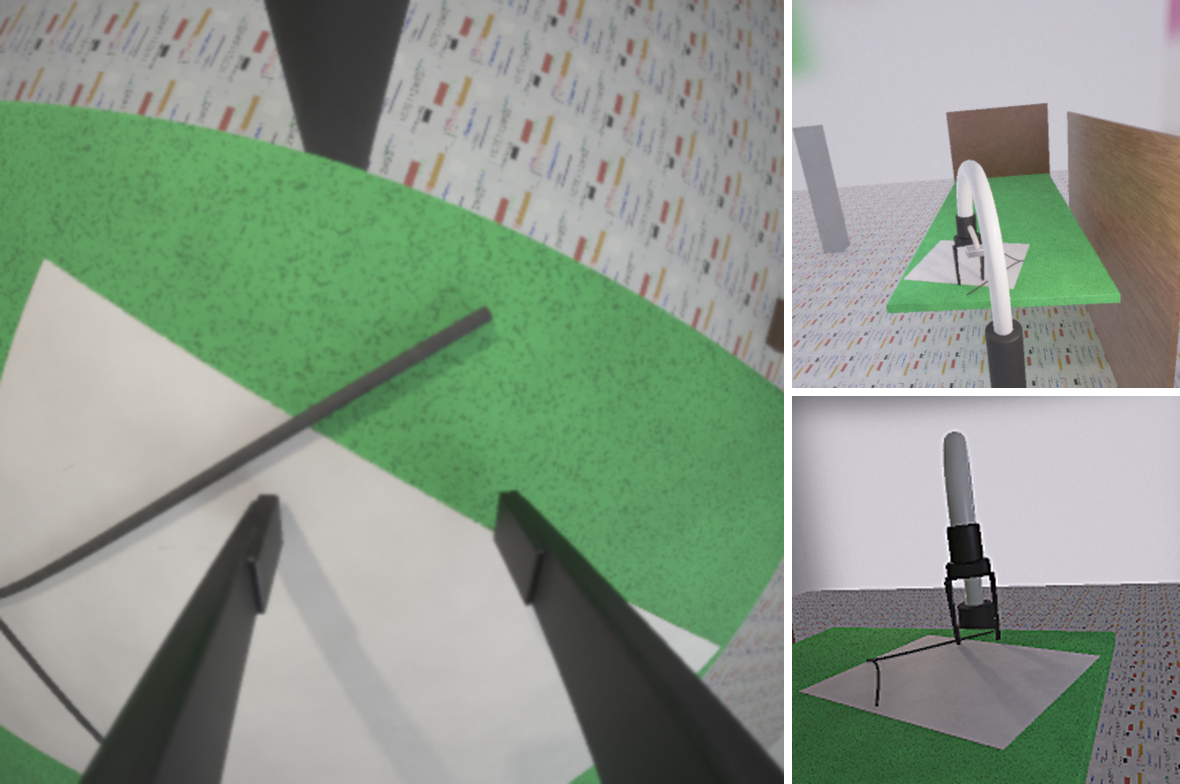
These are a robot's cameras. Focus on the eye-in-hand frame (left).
Operator: whats closer to the camera the spot at pixel x=636, y=219 or the spot at pixel x=349, y=523
Robot: The spot at pixel x=349, y=523.
Operator: Estimate how far the spot at pixel x=774, y=362 lies from the spot at pixel x=431, y=235 in the physical scene.
Robot: Estimated: 146.4 cm.
Operator: Work out how far the spot at pixel x=431, y=235 is from the camera's viewpoint.
Robot: Around 12.2 cm.
